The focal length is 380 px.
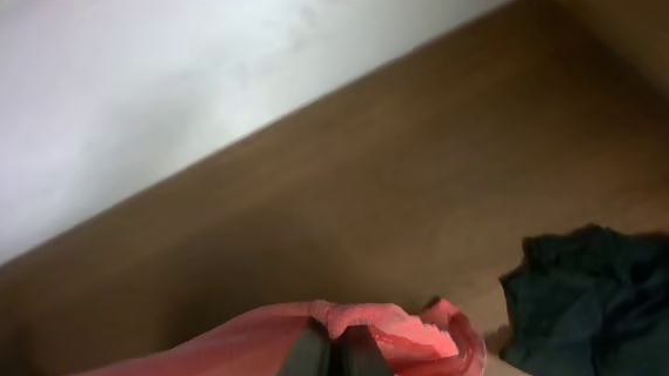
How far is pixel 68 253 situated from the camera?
2.423ft

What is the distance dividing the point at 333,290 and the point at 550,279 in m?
0.296

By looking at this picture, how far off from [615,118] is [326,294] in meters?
0.508

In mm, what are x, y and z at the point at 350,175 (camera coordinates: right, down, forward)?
(28, -21, 645)

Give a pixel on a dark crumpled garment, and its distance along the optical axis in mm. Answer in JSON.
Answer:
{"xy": [602, 300], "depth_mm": 453}

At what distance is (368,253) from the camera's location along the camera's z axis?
1.913ft

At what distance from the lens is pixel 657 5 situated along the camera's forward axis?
0.552 metres

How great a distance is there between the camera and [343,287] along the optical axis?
57.2 cm

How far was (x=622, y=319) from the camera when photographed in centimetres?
43.3

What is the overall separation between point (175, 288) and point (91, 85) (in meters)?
0.343

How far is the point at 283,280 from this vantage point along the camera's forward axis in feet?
1.972

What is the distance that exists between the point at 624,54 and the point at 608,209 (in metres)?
0.270

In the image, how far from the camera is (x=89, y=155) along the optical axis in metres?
0.634

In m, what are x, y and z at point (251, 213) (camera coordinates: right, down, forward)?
(-0.145, 0.044, 0.667)

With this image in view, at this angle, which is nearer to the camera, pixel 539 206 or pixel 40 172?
pixel 539 206

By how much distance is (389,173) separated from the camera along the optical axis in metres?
0.628

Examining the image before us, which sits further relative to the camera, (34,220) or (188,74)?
(34,220)

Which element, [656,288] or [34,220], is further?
[34,220]
